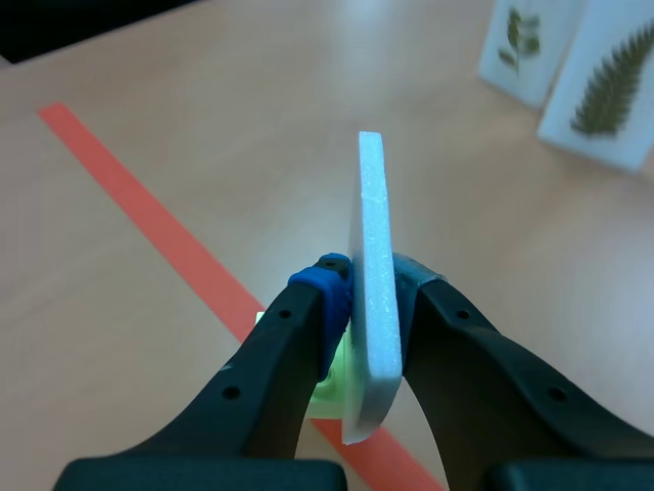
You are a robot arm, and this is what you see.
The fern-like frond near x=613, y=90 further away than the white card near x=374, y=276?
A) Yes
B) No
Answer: A)
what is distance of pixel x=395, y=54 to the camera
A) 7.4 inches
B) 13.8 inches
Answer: B)
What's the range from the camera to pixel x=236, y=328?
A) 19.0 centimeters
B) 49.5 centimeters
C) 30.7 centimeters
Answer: A)
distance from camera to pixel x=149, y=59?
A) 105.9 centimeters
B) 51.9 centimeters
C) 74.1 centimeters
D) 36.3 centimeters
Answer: D)
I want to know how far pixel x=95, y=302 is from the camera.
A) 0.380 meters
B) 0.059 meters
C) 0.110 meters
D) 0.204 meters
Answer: D)
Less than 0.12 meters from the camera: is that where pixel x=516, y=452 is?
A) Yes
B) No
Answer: A)
